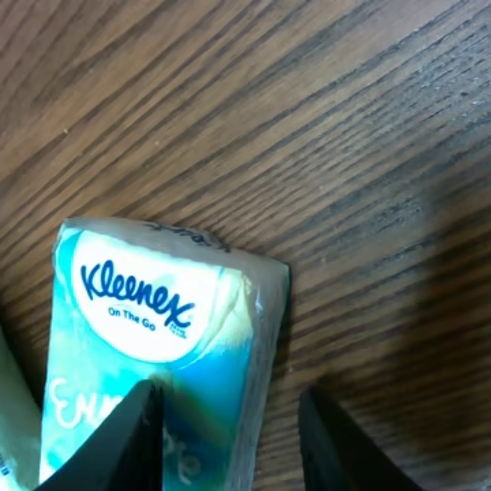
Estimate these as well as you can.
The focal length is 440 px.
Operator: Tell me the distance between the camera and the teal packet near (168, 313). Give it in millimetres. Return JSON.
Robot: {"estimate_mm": 90}
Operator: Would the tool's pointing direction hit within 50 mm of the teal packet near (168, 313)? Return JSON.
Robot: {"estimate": true}
